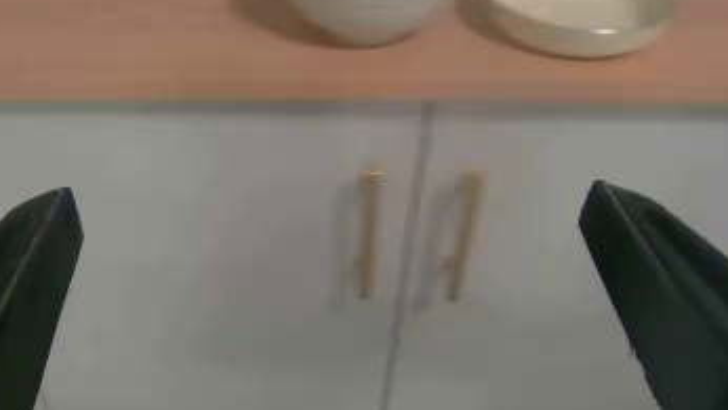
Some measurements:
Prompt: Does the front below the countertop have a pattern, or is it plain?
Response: It is plain, with a smooth, pale grey or white surface.

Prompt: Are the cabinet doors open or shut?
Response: The cabinet doors look shut.

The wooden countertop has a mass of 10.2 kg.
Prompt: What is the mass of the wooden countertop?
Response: The wooden countertop has a mass of 10.2 kg.

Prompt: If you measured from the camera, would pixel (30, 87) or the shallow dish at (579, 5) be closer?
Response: pixel (30, 87)

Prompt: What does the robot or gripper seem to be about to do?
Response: Probably open the cabinet.

